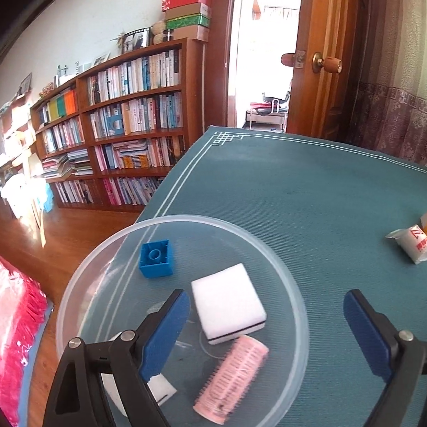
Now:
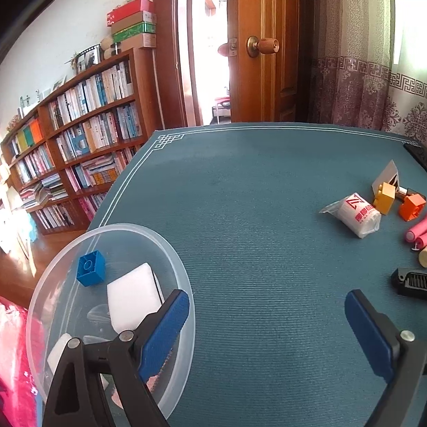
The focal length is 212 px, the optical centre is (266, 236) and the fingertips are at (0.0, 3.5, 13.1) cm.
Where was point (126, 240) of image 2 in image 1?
[202, 234]
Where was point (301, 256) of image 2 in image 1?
[372, 274]
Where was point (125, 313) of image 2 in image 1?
[217, 315]
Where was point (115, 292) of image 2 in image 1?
[204, 291]
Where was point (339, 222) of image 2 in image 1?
[399, 248]
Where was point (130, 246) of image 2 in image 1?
[205, 240]
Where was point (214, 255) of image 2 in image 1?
[300, 264]
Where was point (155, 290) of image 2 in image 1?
[254, 294]
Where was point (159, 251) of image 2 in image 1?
[250, 252]
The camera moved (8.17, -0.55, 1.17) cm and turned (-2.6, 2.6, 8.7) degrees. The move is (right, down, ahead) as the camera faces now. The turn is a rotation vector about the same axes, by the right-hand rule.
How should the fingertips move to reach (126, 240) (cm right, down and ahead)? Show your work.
Match in image 1: (202, 234)
Lens distortion: too large to triangulate
Depth by eye: about 19.6 cm
Right of the camera: about -15.3 cm
Down from the camera: about 0.5 cm
From the fingertips = (right, down, depth) - fingertips = (-15.3, 0.5, 19.6) - (0.0, 3.5, 13.1) = (-15.3, -3.0, 6.5) cm
Would the fingertips close on that exact spot? no
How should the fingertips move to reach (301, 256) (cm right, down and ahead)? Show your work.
Match in image 1: (372, 274)
Lens distortion: too large to triangulate
Depth by eye: about 21.6 cm
Right of the camera = (x - centre x) * depth / focal length = (301 - 266) * 21.6 / 212 = 3.6 cm
Down from the camera = (y - centre y) * depth / focal length = (256 - 236) * 21.6 / 212 = 2.0 cm
From the fingertips = (right, down, depth) - fingertips = (3.6, 2.0, 21.6) - (0.0, 3.5, 13.1) = (3.6, -1.5, 8.5) cm
Would the fingertips close on that exact spot? no
